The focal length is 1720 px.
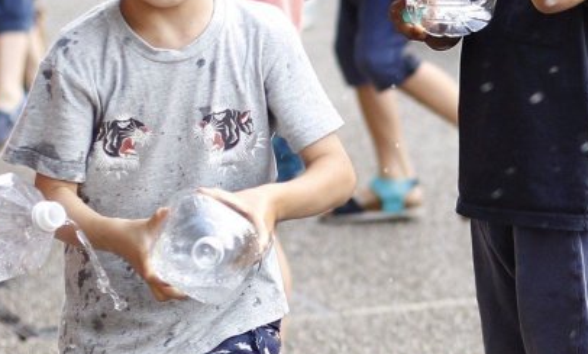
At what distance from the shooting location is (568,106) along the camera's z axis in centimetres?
337

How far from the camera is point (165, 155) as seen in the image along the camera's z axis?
124 inches

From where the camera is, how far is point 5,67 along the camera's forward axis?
7.38 meters

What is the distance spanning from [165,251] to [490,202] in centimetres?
72

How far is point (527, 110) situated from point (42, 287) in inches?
104

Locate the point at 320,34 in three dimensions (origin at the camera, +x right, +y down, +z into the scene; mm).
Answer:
(145, -770, 9326)

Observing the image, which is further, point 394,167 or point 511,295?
point 394,167

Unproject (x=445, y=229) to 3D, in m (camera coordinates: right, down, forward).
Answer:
(0.56, 0.19, 6.33)

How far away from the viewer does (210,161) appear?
10.4 feet

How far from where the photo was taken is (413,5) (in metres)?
3.63

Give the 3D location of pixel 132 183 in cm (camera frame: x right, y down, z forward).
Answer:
(-30, 1, 316)

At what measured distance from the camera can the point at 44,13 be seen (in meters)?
8.33

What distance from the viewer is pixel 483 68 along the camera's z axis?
11.3 ft

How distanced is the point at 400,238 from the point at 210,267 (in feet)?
10.4

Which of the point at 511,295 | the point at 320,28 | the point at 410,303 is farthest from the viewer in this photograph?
the point at 320,28

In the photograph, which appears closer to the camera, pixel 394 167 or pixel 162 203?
pixel 162 203

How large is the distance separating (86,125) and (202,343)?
0.45 metres

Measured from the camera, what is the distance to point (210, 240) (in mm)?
3040

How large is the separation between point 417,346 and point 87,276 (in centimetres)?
213

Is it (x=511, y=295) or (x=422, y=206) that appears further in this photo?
(x=422, y=206)

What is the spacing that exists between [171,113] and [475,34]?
2.25ft

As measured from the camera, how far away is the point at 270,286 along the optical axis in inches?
127

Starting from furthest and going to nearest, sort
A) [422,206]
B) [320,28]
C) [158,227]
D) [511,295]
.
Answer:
1. [320,28]
2. [422,206]
3. [511,295]
4. [158,227]
